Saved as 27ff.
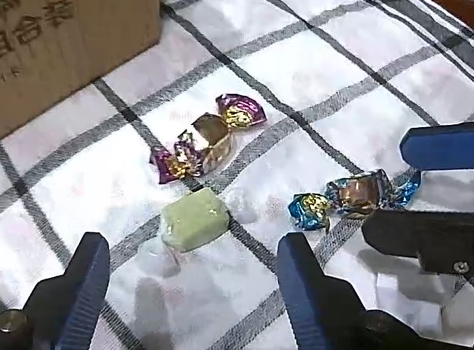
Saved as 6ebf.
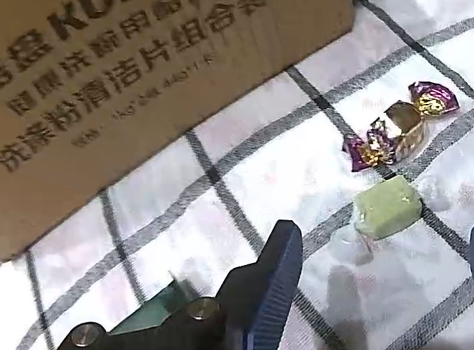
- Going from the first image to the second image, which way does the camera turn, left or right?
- left
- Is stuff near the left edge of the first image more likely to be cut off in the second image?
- no
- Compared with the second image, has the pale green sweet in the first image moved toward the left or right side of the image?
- left
